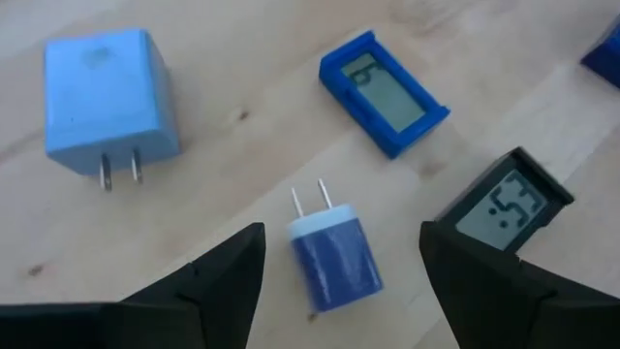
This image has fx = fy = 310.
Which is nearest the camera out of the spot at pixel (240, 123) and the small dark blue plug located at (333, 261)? small dark blue plug located at (333, 261)
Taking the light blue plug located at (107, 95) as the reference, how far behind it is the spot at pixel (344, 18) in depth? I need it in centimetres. 6.1
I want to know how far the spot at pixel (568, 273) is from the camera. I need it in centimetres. 15.1
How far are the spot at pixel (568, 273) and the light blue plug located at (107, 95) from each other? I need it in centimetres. 22.9
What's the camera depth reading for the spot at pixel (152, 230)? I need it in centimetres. 14.2
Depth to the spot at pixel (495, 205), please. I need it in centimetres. 14.6
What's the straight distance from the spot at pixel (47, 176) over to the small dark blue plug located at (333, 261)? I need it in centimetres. 13.9
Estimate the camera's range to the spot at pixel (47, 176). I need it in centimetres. 14.7
